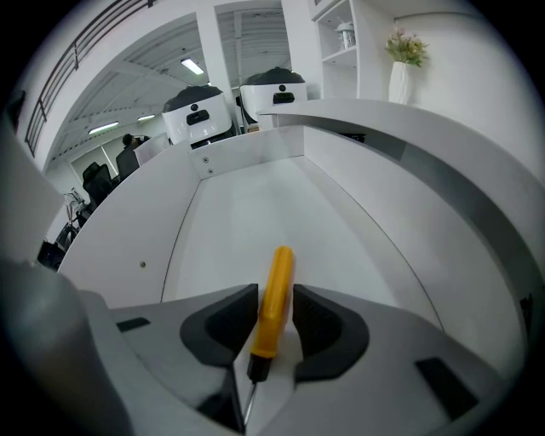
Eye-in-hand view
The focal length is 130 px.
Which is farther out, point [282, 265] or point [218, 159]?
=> Depth comparison of point [282, 265] and point [218, 159]: the farther is point [218, 159].
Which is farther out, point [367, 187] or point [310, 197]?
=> Depth comparison of point [367, 187] and point [310, 197]: the farther is point [310, 197].
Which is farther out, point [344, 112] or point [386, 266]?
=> Depth comparison of point [344, 112] and point [386, 266]: the farther is point [386, 266].
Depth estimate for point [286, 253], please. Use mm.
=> The distance between the lens and point [286, 253] is 117 mm.
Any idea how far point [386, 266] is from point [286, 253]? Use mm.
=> A string stretched from point [386, 266] to point [286, 253] would measure 112 mm.
